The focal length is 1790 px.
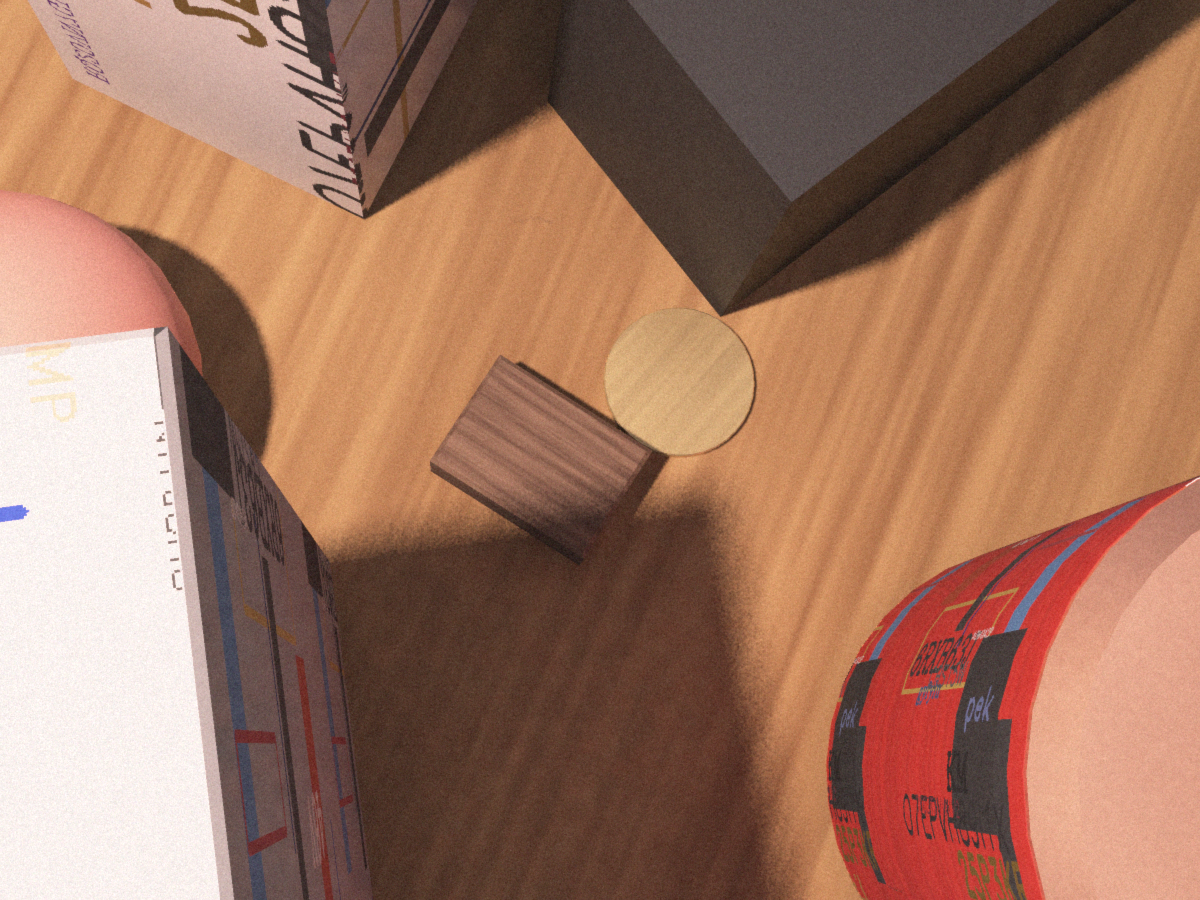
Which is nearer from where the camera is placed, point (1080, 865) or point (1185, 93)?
point (1080, 865)

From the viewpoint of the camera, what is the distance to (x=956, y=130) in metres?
0.299

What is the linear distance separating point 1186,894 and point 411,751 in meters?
0.137

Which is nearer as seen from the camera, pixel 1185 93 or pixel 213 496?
pixel 213 496

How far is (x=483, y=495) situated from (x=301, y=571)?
62 mm

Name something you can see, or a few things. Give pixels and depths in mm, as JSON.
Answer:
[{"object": "coin", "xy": [678, 382], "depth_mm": 295}]

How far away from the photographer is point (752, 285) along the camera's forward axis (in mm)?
291

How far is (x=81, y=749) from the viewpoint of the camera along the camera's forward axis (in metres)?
0.120

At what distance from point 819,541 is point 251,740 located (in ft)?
0.543

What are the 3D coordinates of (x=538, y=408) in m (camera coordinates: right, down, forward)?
(-0.010, -0.007, 0.282)

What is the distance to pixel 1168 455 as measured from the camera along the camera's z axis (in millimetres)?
302

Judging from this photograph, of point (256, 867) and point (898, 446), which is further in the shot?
point (898, 446)

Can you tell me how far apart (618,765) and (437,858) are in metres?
0.032

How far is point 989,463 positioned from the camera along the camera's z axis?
0.299 meters

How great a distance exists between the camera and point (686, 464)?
295mm

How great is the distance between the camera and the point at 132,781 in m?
0.120

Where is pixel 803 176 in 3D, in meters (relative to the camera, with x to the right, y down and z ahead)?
(0.027, -0.036, 0.237)

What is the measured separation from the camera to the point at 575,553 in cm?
28.0
